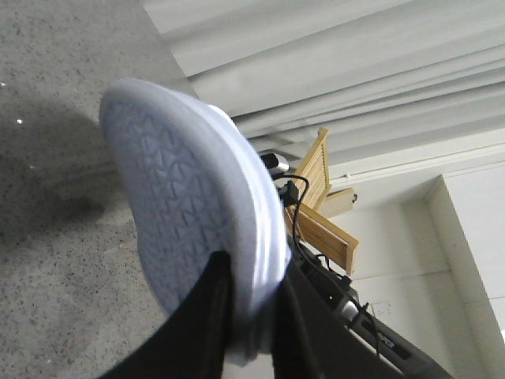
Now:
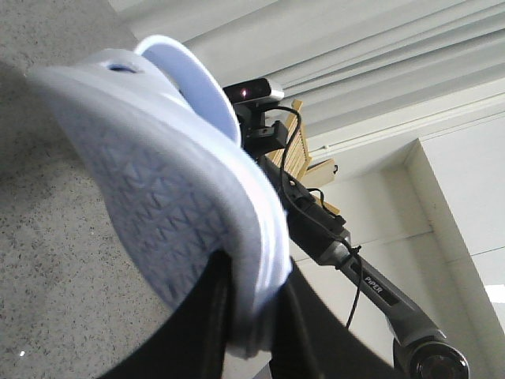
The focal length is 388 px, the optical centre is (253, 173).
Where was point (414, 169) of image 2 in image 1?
[435, 205]
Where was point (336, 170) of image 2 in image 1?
[355, 199]
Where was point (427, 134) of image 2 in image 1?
[451, 171]
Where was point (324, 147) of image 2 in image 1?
[345, 175]
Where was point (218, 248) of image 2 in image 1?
moved
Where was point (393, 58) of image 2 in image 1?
[423, 94]
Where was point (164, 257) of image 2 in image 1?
moved
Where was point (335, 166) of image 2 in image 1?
[355, 196]
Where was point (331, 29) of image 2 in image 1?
[363, 63]
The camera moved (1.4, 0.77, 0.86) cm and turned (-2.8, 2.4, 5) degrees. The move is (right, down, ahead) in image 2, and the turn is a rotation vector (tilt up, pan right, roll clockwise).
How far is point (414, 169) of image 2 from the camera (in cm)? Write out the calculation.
Match in image 1: (435, 205)
Lens distortion: small
With the camera's turn undone = (435, 205) rotated by (2.8, -2.4, -5) degrees = (416, 171)
Shift in x = 416 − 414 = 2 px, too small to triangulate
Depth by eye ≈ 178.5 cm
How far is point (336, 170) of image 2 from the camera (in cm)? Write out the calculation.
Match in image 1: (355, 199)
Lens distortion: small
With the camera's turn undone = (355, 199) rotated by (2.8, -2.4, -5) degrees = (339, 172)
Shift in x = 339 − 336 = 3 px, too small to triangulate
Depth by eye ≈ 175.0 cm
